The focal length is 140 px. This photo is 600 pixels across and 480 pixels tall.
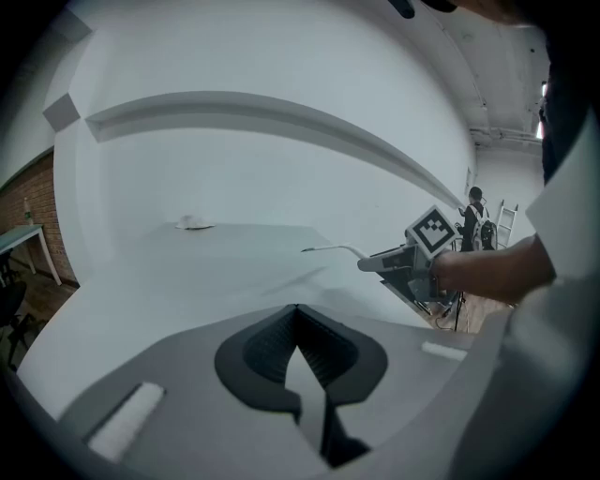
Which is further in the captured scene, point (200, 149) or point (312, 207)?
point (312, 207)

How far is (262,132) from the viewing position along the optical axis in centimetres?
70.5

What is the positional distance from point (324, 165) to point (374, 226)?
761 millimetres

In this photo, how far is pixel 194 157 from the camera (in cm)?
63.9

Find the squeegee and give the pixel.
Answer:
(328, 248)

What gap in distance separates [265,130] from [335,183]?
0.578 m

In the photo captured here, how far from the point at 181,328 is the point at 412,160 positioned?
1721 mm

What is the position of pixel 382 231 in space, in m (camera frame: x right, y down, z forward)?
(0.860, -0.074, 1.318)

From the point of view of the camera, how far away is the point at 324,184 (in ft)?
3.113

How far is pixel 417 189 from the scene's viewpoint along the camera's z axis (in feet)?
4.247

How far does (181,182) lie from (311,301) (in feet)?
3.029

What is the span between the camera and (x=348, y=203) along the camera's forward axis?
3.518 ft

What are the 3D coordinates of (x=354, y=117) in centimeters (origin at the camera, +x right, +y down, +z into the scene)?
(36.3, -76.6, 70.2)

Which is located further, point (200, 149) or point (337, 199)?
point (337, 199)

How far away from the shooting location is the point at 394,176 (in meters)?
1.120

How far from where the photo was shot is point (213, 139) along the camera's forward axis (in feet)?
2.084

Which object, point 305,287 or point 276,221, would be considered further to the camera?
point 276,221

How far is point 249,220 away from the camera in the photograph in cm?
88.6
